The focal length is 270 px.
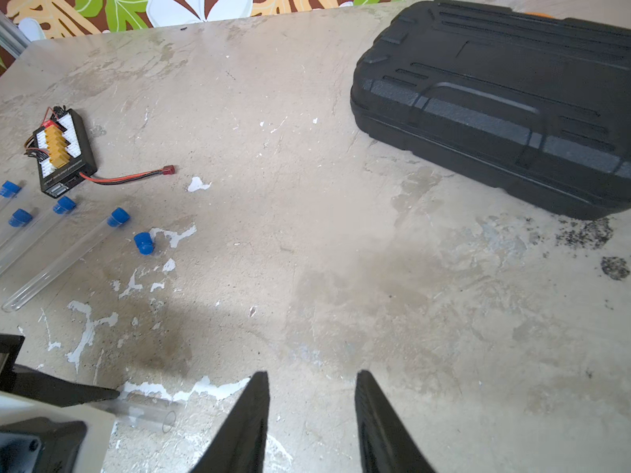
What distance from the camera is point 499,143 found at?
211 millimetres

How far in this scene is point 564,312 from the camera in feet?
0.68

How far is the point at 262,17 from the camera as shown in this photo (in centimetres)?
44.7

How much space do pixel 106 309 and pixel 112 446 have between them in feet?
0.39

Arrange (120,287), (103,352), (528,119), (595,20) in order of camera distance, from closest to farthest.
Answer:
(528,119) < (103,352) < (120,287) < (595,20)

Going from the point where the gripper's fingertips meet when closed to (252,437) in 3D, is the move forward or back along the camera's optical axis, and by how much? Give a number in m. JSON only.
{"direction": "back", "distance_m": 0.023}

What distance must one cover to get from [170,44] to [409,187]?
486mm

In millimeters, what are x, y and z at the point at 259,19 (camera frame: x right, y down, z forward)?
(-95, -343, 446)

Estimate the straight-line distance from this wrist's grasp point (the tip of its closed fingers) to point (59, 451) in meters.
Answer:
0.13

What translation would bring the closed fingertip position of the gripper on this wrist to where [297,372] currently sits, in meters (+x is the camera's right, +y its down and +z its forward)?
(-0.014, 0.056, 0.127)

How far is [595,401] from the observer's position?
18.5cm

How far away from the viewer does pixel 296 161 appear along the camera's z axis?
0.31 metres

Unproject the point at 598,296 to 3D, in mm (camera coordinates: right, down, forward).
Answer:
(217, 43, 208)

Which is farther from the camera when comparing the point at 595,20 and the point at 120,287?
the point at 595,20

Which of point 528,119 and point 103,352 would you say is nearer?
point 528,119

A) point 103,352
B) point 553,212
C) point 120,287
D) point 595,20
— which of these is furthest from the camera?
point 595,20

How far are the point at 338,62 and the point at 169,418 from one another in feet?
1.40

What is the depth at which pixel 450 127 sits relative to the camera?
0.743ft

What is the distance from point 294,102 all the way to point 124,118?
0.895 ft

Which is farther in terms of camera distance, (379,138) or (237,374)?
(379,138)

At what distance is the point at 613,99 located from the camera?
19.5cm

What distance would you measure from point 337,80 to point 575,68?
0.24 m

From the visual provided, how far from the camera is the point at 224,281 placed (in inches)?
10.47

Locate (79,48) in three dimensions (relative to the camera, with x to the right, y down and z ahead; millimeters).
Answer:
(-473, -350, 516)

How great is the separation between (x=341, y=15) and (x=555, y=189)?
1.247ft

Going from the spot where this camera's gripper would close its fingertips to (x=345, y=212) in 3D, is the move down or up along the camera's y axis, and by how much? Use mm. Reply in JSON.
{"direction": "up", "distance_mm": 73}

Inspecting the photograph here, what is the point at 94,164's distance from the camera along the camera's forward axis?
0.36 meters
